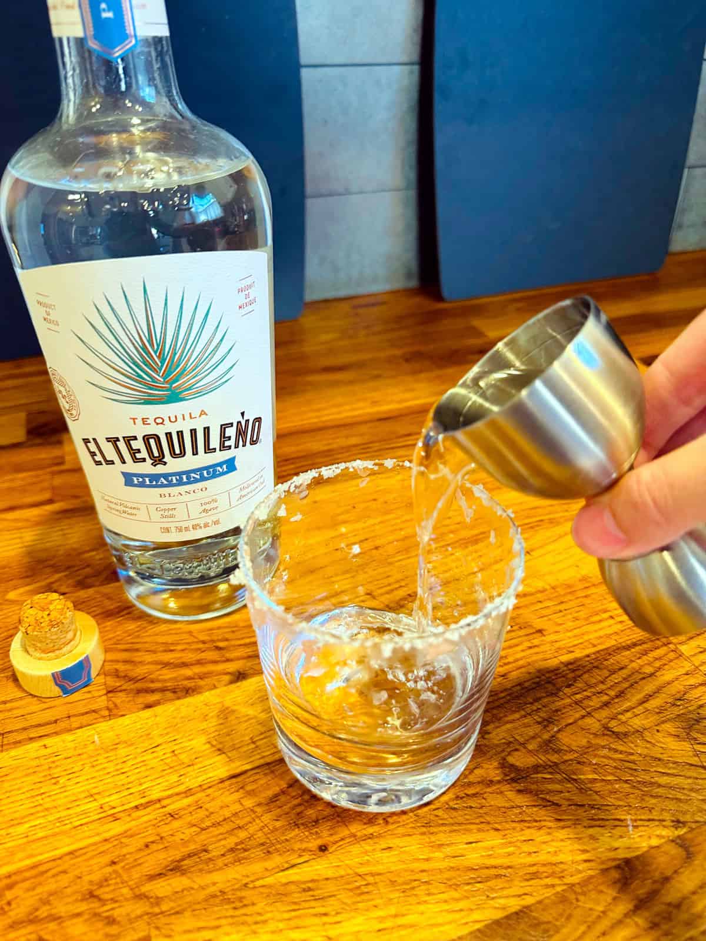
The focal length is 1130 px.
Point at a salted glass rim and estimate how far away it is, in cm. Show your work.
Pixel: (368, 641)
Edge pixels: (241, 542), (520, 579)
Size in pixels = sqrt((520 - 241)^2 + (579 - 542)^2) = 281 px
Actual size: about 8.5 cm
Distance from the camera = focal length * actual size / size in pixels = 1130 * 8.5 / 281 = 34.2 cm
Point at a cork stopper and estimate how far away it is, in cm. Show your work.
Pixel: (49, 626)
Edge pixels: (43, 592), (55, 658)
Size in pixels = sqrt((55 - 43)^2 + (658 - 592)^2) = 67 px
Actual size: about 2.4 cm
Distance from the camera = focal length * actual size / size in pixels = 1130 * 2.4 / 67 = 40.5 cm
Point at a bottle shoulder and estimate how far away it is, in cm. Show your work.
Pixel: (128, 153)
Edge pixels: (12, 158), (247, 149)
Size in pixels = sqrt((247 - 12)^2 + (158 - 149)^2) = 235 px
Actual size: about 8.2 cm
Distance from the camera = focal length * actual size / size in pixels = 1130 * 8.2 / 235 = 39.4 cm
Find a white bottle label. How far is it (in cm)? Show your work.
Pixel: (163, 385)
Edge pixels: (129, 258), (205, 534)
Size in pixels = sqrt((205 - 129)^2 + (534 - 258)^2) = 286 px
Actual size: about 9.8 cm
Distance from the camera = focal length * actual size / size in pixels = 1130 * 9.8 / 286 = 38.7 cm
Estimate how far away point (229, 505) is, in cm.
41.5
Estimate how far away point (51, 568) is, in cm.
46.5
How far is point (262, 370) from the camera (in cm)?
40.3
